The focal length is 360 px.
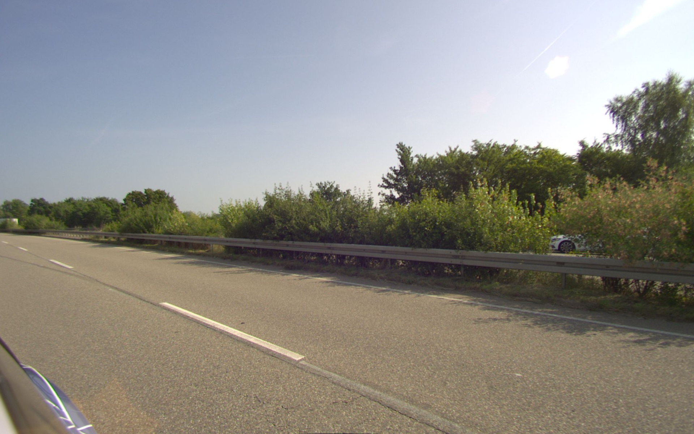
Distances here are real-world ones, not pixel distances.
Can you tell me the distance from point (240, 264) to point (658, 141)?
27.8 metres

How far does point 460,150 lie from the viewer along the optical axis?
3255 centimetres

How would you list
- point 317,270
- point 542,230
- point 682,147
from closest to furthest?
point 542,230 → point 317,270 → point 682,147

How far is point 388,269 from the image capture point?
937 centimetres

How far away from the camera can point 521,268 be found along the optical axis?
6.87 m

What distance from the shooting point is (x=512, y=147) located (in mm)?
31302

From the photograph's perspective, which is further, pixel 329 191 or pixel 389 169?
pixel 329 191

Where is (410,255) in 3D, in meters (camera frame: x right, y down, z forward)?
(1.64, 0.92, 8.60)

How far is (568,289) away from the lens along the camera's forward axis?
6.63 meters

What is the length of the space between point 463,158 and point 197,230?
2020 centimetres

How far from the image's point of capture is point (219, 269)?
11188 millimetres

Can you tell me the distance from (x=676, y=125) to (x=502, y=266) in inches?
943

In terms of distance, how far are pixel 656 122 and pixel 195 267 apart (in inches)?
1139

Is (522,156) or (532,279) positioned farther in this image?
(522,156)

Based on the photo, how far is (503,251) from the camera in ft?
24.6

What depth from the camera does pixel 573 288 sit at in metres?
6.52

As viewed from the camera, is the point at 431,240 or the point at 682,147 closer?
the point at 431,240

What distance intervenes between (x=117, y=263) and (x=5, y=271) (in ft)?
10.3

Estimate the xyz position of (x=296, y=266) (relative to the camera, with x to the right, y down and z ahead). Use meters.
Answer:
(-1.35, 1.46, 10.74)

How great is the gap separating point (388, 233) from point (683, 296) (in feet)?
19.3

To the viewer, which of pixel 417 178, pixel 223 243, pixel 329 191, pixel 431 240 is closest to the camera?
pixel 431 240

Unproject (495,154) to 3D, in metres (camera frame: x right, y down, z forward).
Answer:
(13.02, -5.02, 30.61)

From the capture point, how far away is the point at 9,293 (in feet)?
26.1
